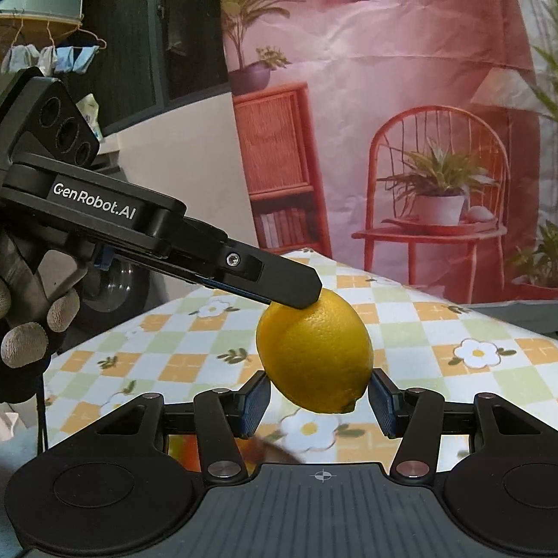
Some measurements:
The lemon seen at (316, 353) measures 5 cm across.
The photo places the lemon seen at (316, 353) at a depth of 12 cm.
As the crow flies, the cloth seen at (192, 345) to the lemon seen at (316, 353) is 35 cm.
